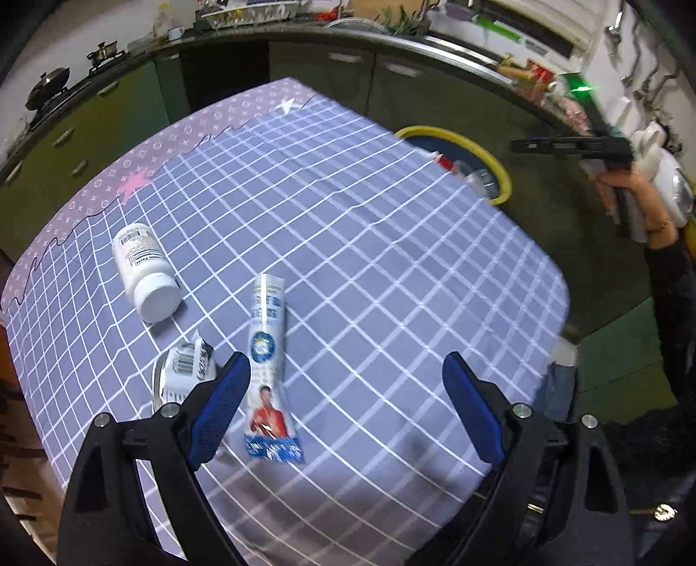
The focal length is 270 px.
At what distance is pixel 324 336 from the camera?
0.190m

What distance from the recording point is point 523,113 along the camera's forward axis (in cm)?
47.7

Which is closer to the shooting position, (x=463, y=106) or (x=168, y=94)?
(x=463, y=106)

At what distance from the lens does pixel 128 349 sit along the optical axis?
162 mm

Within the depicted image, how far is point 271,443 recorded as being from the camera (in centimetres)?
13.3

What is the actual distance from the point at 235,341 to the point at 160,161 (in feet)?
0.943

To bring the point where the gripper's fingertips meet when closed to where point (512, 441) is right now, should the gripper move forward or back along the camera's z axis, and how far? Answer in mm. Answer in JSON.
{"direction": "back", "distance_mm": 73}

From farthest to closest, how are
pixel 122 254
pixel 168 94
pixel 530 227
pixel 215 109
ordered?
1. pixel 168 94
2. pixel 530 227
3. pixel 215 109
4. pixel 122 254

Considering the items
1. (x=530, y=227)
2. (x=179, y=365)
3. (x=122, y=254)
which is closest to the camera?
(x=179, y=365)

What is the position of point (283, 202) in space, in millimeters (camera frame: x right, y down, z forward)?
(-61, -80, 249)

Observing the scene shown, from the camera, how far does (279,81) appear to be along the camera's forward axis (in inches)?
14.63

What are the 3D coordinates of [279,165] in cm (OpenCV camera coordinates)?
(-7.7, -13.6, 27.8)

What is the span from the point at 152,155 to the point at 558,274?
0.554m

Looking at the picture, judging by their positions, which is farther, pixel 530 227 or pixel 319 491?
pixel 530 227

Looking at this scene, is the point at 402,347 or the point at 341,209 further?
the point at 341,209

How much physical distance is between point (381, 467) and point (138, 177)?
1.356 feet

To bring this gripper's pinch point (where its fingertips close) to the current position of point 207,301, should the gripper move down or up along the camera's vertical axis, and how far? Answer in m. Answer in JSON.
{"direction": "up", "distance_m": 0.022}

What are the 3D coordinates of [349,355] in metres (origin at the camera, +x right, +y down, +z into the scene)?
(0.002, 0.049, 0.185)

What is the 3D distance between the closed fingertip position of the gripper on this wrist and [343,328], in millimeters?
64

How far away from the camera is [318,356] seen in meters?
0.182

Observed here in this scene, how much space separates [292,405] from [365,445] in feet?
0.183

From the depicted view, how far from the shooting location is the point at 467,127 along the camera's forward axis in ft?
2.000

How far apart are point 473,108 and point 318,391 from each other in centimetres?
76.5

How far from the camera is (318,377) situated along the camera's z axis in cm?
17.5

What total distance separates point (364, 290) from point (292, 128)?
0.869ft

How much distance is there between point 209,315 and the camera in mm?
187

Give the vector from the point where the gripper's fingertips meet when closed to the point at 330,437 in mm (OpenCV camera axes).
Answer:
(-10, 65, 25)
